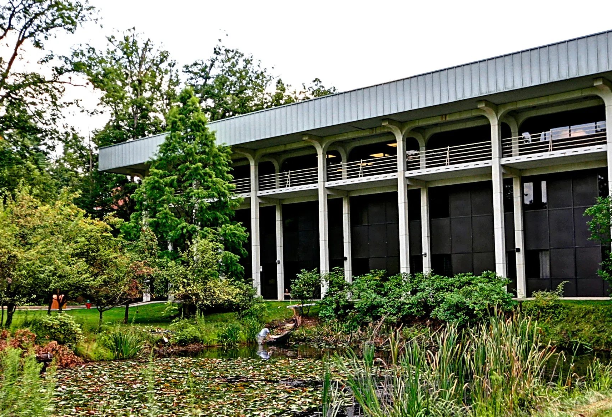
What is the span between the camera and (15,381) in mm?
7355

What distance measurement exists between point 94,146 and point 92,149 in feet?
1.56

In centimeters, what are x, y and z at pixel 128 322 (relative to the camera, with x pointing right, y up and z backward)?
(-696, -452, -2321)

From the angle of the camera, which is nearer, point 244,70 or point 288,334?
point 288,334

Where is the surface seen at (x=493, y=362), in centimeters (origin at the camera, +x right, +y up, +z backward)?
(244, -200, -743)

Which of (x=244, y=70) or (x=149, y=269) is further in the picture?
(x=244, y=70)

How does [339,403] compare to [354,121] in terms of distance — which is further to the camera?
[354,121]

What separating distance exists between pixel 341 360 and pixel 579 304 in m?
13.3

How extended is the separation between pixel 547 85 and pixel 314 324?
1197 cm

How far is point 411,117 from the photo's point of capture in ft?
83.4

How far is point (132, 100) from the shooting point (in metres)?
36.4

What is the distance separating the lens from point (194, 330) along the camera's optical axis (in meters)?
19.0

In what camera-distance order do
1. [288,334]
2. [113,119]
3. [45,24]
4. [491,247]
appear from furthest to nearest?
1. [113,119]
2. [45,24]
3. [491,247]
4. [288,334]

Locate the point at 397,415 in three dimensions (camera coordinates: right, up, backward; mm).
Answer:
(1017, -2310, -6389)

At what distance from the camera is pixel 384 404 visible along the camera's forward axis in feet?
21.3

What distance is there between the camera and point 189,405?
9164mm

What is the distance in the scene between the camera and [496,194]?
22.8 metres

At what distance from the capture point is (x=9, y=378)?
23.1ft

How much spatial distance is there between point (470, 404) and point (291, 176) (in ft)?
78.3

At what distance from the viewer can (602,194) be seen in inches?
867

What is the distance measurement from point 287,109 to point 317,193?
432 centimetres

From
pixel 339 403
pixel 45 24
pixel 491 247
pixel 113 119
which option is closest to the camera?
pixel 339 403

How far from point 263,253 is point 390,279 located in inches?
491
